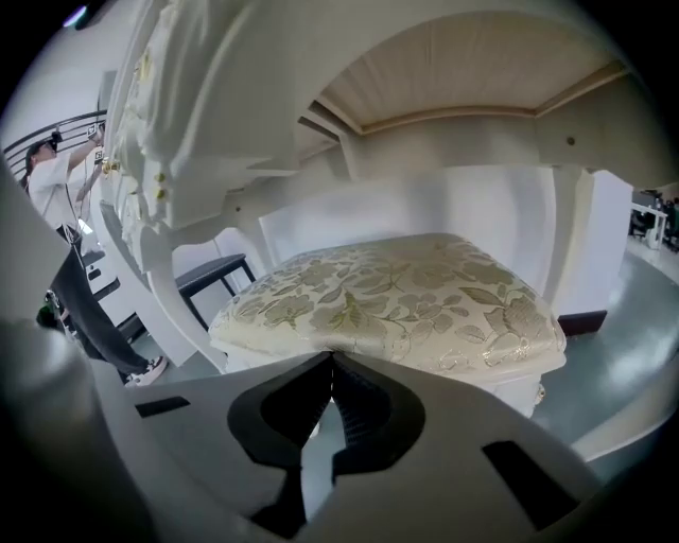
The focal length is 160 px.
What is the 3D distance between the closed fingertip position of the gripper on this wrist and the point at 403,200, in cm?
38.6

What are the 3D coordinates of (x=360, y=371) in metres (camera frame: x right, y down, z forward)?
(0.012, 0.055, 0.079)

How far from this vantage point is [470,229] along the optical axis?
0.325 meters

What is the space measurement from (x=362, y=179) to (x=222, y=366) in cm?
67.8

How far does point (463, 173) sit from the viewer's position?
0.274 m

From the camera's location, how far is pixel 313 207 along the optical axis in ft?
1.540

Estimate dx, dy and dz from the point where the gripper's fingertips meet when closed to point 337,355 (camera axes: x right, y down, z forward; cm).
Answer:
(0.7, 0.3, -0.7)

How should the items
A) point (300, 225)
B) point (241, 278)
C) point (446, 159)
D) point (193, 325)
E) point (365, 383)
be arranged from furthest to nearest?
point (241, 278)
point (300, 225)
point (193, 325)
point (446, 159)
point (365, 383)

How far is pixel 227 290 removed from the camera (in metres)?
0.874

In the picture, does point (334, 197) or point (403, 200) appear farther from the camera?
point (334, 197)

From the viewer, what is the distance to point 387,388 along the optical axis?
61 mm

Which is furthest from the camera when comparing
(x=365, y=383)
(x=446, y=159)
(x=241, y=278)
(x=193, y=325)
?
(x=241, y=278)

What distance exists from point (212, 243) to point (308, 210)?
0.733 m

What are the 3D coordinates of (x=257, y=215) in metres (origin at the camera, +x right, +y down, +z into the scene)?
(-0.301, -0.208, 0.543)

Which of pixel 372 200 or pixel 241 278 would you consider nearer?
pixel 372 200

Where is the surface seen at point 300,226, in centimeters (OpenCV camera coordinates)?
(-12.7, -15.4, 52.4)

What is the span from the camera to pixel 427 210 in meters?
0.353

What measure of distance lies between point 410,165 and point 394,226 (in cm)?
15.6

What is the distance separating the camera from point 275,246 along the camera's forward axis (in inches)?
24.34

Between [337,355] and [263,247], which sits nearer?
[337,355]

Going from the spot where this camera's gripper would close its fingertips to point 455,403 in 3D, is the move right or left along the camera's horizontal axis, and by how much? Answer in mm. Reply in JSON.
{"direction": "right", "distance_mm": 53}

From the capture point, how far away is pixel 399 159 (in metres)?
0.317

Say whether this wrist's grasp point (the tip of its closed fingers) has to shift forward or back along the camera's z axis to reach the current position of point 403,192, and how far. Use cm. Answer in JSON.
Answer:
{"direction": "forward", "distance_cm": 24.8}

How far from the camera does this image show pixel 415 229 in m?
0.387

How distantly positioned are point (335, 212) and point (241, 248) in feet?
1.748

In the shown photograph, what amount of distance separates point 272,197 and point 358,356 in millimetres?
551

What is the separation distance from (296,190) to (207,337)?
515mm
